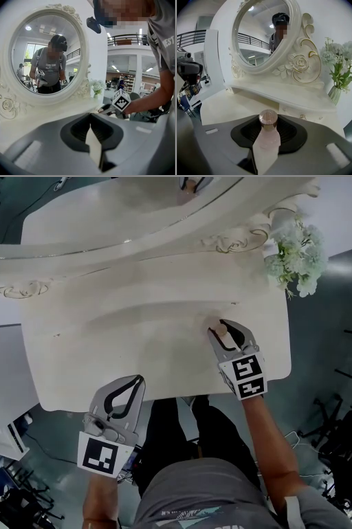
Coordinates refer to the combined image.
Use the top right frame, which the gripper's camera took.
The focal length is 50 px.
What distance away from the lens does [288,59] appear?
0.19 m

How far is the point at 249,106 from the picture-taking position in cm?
26.3

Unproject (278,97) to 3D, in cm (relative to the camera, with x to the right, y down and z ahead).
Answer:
(4.7, 3.4, 16.5)

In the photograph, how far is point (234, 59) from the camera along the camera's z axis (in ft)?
1.30

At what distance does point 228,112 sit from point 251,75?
27.2 centimetres

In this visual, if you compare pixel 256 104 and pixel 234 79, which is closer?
pixel 256 104

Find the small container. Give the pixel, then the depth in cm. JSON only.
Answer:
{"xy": [268, 118], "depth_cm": 7.9}

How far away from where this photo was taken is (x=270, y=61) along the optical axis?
0.23m

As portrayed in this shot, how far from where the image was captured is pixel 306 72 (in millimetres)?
159

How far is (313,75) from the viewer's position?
0.15m

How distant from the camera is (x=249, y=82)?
34.6cm

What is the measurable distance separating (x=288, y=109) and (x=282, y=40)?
0.867 ft

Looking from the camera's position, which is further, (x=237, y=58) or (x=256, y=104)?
(x=237, y=58)

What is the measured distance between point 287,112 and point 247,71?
1.118 ft

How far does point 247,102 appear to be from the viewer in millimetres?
299

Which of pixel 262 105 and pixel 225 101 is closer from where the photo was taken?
pixel 262 105

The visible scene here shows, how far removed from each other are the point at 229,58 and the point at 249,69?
35.6 cm

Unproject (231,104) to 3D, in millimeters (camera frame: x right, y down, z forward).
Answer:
(-215, 107, 295)
